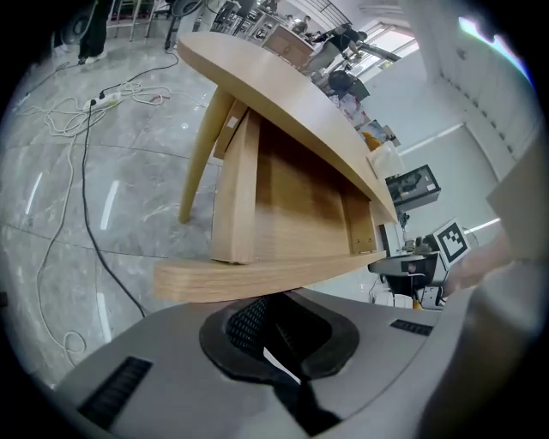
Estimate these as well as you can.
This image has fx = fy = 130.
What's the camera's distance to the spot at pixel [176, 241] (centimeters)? 37.3 centimeters
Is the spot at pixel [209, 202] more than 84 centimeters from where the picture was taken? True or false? false
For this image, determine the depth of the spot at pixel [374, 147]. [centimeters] 147.9 centimeters
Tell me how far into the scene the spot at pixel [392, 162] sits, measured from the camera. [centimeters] 28.1 centimeters
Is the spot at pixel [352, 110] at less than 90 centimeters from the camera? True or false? false
